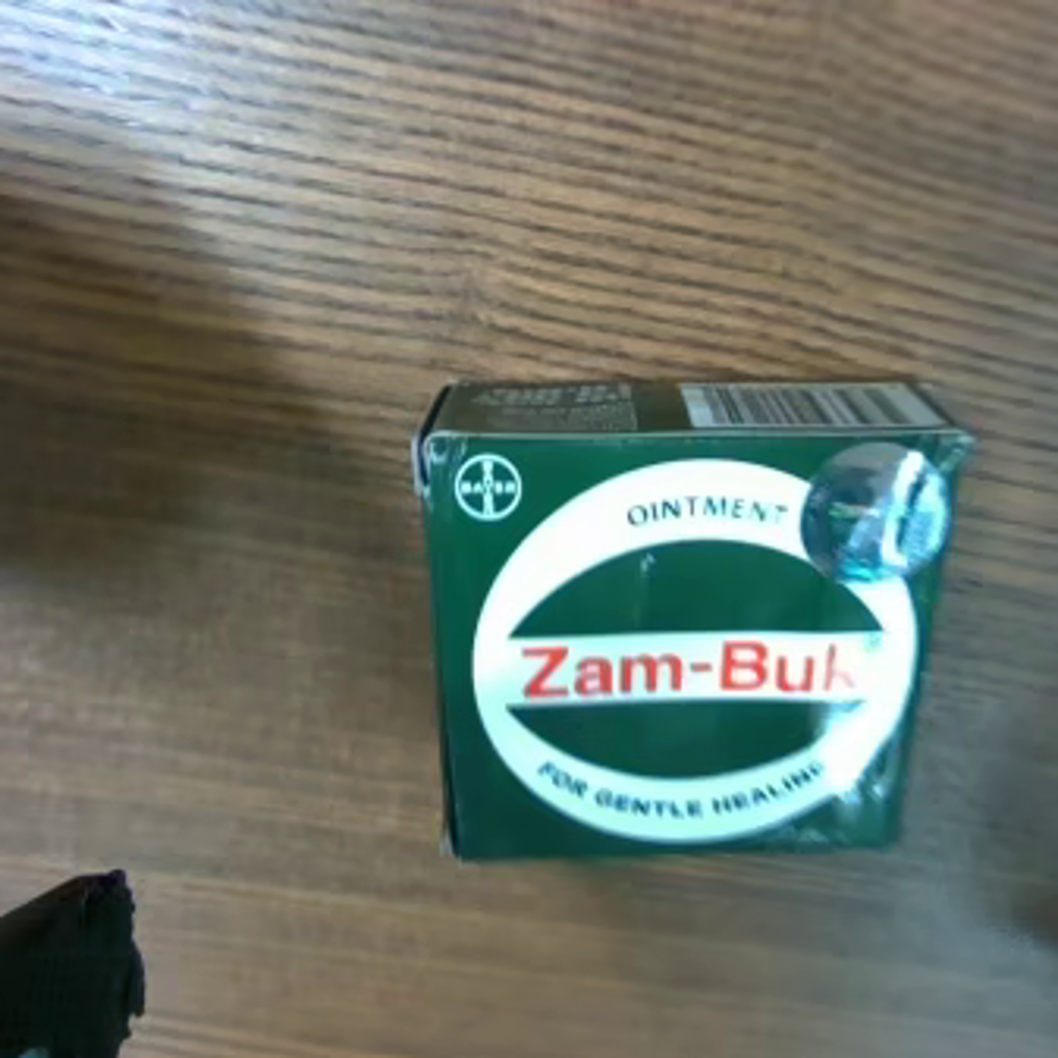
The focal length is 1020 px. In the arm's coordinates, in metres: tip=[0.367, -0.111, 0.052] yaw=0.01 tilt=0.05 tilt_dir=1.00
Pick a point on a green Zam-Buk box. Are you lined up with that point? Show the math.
Green Zam-Buk box: at (689, 532)
Going straight down, the gripper lands at: (619, 705)
Gap right in the picture ≈ 0.008 m
Gap up in the picture ≈ 0.024 m
Picture right, in the arm's axes = (cos(yaw), sin(yaw)) = (cos(0.01), sin(0.01)) = (1.000, 0.010)
Picture up, in the arm's axes = (-sin(yaw), cos(yaw)) = (-0.010, 1.000)
Move = gap right × picture right + gap up × picture up = 0.008 × (1.000, 0.010) + 0.024 × (-0.010, 1.000) = (0.008, 0.024) m
Target = tip + move = (0.367, -0.111) + (0.008, 0.024) = (0.375, -0.087) m
Length of the move = √(0.008² + 0.024²) = 0.025 m
Lined up (within 0.02 m)? 0.025 ≥ 0.02, so no
